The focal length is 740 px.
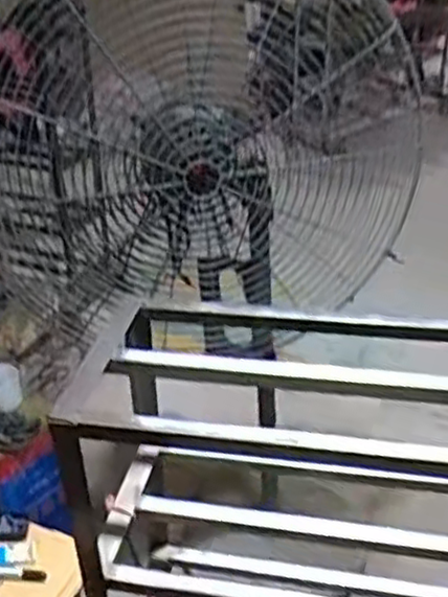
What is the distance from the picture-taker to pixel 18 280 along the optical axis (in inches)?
100.84

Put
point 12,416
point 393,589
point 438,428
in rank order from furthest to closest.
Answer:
point 12,416, point 393,589, point 438,428

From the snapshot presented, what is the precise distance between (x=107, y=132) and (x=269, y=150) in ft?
0.90

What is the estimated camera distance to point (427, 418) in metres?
0.70

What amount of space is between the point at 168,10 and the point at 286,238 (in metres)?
0.46

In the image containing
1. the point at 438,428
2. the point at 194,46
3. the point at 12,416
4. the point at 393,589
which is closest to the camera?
the point at 438,428

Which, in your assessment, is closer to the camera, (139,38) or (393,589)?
(393,589)

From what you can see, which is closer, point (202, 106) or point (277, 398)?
point (277, 398)

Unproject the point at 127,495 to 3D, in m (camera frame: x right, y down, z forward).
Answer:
(-0.117, 0.238, 0.880)

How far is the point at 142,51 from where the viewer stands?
49.25 inches

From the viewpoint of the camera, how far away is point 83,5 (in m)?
1.22

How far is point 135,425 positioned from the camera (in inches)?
25.78

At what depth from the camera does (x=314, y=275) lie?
4.780 ft

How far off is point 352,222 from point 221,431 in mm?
867

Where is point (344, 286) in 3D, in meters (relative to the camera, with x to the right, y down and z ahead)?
(0.235, -0.021, 1.478)

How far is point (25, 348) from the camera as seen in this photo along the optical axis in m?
2.36

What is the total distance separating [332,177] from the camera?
1317 millimetres

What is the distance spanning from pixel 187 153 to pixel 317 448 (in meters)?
0.71

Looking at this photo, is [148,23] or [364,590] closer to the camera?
[364,590]

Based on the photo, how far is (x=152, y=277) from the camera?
138.1cm

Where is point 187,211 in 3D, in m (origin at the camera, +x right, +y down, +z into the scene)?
(-0.064, -0.150, 1.313)

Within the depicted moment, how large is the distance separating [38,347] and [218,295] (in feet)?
3.73

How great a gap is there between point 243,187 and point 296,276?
0.747ft
